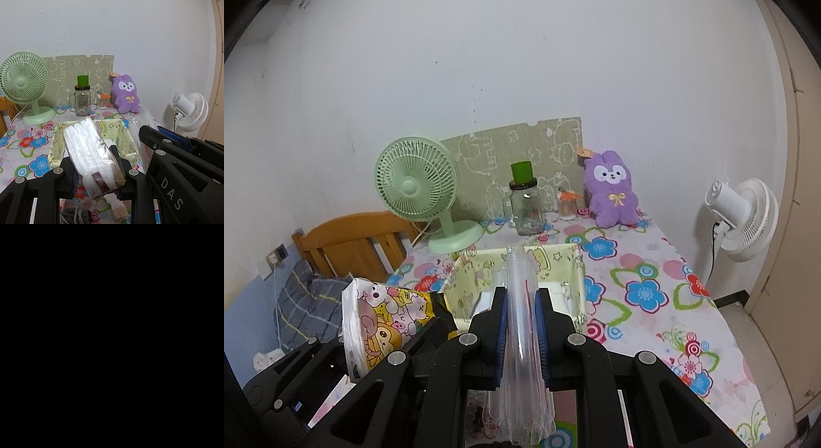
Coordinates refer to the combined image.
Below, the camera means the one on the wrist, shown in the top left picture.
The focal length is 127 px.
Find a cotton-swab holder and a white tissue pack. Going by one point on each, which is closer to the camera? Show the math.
Cotton-swab holder: pixel (103, 102), depth ≈ 66.7 cm
White tissue pack: pixel (93, 156), depth ≈ 7.6 cm
Compare the depths: 7.6 < 66.7
Closer to the camera: white tissue pack
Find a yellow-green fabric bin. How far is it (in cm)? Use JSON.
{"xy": [120, 133], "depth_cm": 36.6}
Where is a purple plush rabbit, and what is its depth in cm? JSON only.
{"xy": [125, 95], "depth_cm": 62.1}
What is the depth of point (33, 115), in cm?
57.3
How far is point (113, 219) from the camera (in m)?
0.197
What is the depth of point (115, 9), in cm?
51.4
